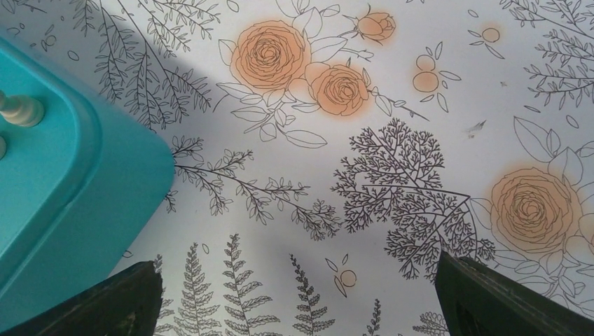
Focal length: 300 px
<question>Relative to the gripper's current aim, how far over and up or down is the teal tray at x=87, y=164?
A: right by 6.8 cm, then down by 3.4 cm
B: left by 6.8 cm, then up by 3.4 cm
C: right by 6.8 cm, then up by 3.4 cm
D: left by 6.8 cm, then down by 3.4 cm</question>
<answer>B</answer>
<question>Relative to the gripper's current aim, how far over and up or down is the floral printed table cover at x=372, y=125?
A: right by 3.2 cm, then up by 2.8 cm
B: right by 3.2 cm, then down by 2.8 cm
C: left by 3.2 cm, then up by 2.8 cm
D: left by 3.2 cm, then down by 2.8 cm</question>
<answer>A</answer>
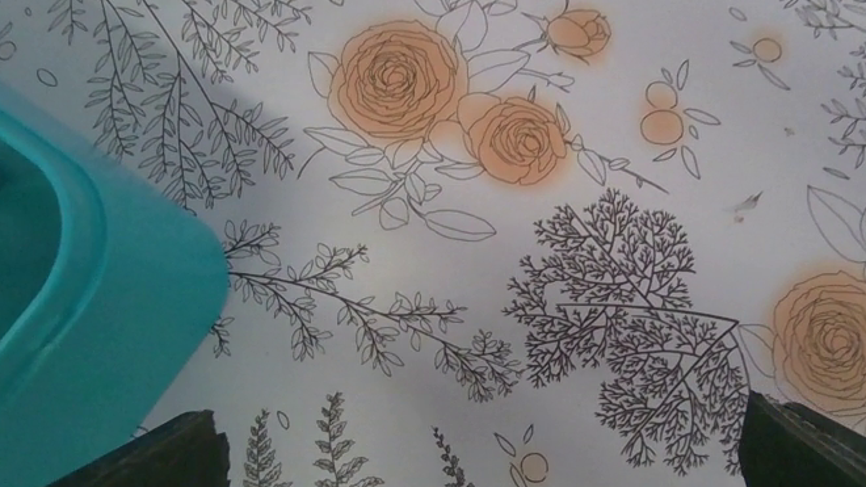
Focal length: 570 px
<question>Relative to the gripper's current aim, how far over and up or down is the floral printed table cover at x=602, y=167?
A: right by 3.0 cm, then up by 2.1 cm
B: right by 3.0 cm, then down by 2.1 cm
C: left by 3.0 cm, then up by 2.1 cm
D: left by 3.0 cm, then down by 2.1 cm</question>
<answer>A</answer>
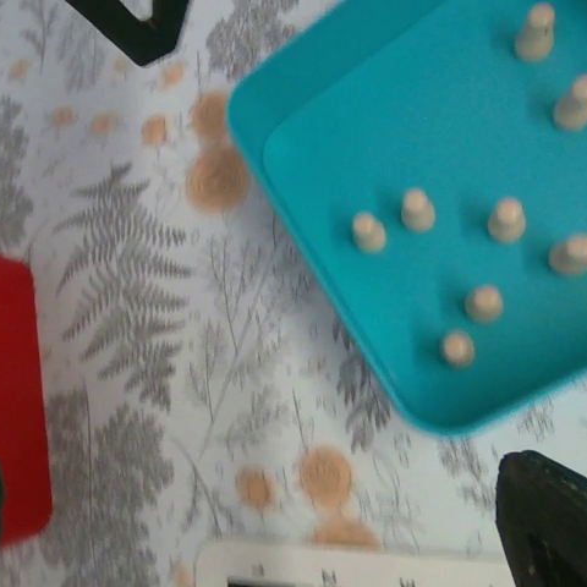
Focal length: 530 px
<question>Relative to the gripper's current aim, how far over and up or down is the pawn at x=574, y=109?
A: left by 14.4 cm, then up by 4.7 cm
B: left by 14.4 cm, then down by 4.7 cm
C: right by 14.4 cm, then up by 4.7 cm
D: right by 14.4 cm, then down by 4.7 cm</question>
<answer>C</answer>
